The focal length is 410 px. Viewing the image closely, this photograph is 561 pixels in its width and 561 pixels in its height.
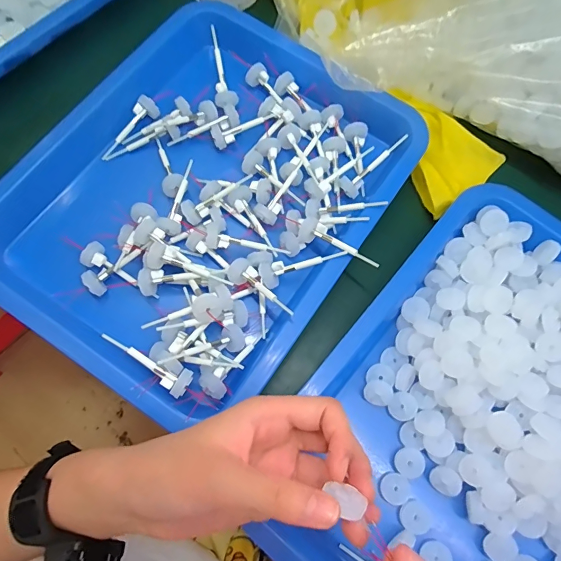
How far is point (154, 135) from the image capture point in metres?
0.379

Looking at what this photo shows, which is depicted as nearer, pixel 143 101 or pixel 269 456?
pixel 269 456

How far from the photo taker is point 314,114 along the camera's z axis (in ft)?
1.253

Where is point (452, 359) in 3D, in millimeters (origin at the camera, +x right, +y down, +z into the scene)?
(122, 56, 286)

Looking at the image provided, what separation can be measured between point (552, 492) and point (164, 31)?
1.571 ft

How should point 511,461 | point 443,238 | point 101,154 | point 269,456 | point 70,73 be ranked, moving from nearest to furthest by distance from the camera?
point 269,456, point 511,461, point 443,238, point 101,154, point 70,73

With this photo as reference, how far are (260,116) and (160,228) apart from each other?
139 mm

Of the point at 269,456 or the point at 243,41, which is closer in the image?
the point at 269,456

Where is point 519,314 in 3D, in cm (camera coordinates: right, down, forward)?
(18.5, 2.7, 31.4)

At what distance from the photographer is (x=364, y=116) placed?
1.245 ft

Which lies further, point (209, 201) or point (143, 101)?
point (143, 101)

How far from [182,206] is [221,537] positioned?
0.354 meters

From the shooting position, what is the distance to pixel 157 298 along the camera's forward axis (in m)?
0.330

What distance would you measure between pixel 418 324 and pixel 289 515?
0.183 metres

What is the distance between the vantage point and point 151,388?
0.279 m

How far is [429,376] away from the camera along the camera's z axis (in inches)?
11.47

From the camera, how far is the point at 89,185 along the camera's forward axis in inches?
14.83

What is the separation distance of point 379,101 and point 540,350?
24.4 centimetres

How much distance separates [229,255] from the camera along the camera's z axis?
0.337 metres

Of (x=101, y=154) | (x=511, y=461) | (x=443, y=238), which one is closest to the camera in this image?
(x=511, y=461)

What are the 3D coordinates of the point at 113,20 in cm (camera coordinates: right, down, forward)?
(-17.5, -27.0, 44.9)

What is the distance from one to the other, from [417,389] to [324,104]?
0.866ft

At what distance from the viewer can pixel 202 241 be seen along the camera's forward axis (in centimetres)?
33.0
